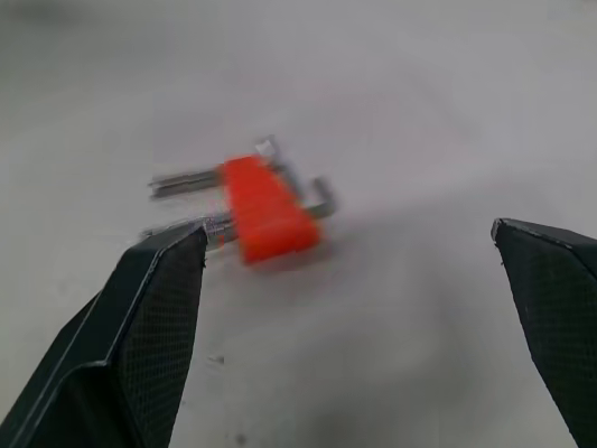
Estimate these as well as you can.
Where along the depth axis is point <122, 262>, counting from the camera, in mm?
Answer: 73 millimeters
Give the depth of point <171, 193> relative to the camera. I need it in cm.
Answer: 17.1 centimeters
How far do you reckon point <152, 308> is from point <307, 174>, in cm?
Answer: 12.6 centimeters
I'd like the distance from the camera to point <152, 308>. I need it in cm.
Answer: 6.9 centimeters
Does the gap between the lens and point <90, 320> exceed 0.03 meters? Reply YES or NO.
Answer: YES
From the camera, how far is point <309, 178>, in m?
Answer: 0.187 meters
